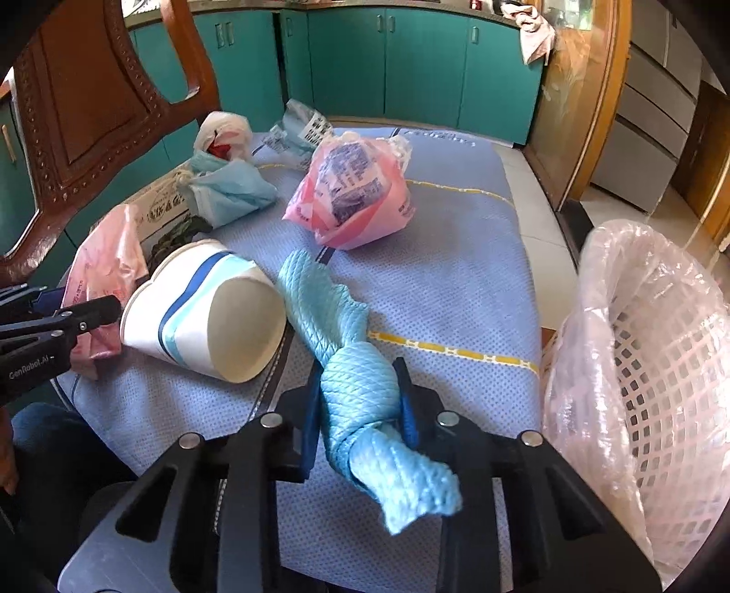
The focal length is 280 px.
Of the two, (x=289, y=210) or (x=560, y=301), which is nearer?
(x=289, y=210)

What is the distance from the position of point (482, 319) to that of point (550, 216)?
3.583ft

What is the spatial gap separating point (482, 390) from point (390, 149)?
169 mm

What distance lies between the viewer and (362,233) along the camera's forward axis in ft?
0.52

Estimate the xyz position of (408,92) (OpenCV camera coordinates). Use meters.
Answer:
(0.255, -1.093, 1.205)

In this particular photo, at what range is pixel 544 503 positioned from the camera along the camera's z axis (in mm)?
41

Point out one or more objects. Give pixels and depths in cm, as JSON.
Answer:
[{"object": "pink knotted bag", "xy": [356, 192], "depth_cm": 15.0}, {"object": "twisted blue rag", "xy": [347, 365], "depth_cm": 10.3}]

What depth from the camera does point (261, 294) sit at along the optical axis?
128mm

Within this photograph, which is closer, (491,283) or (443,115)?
(491,283)

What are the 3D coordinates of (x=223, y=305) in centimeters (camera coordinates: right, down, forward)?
(-5.8, 0.4, 10.9)

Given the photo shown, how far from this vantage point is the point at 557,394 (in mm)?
109

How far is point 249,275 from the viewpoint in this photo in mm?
121

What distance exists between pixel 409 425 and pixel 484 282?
4.40 inches

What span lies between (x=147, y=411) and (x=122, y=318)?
0.06 m

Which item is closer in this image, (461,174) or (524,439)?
(524,439)

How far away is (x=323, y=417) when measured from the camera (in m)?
0.09

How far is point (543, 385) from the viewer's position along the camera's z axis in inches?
4.89

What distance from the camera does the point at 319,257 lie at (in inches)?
7.00
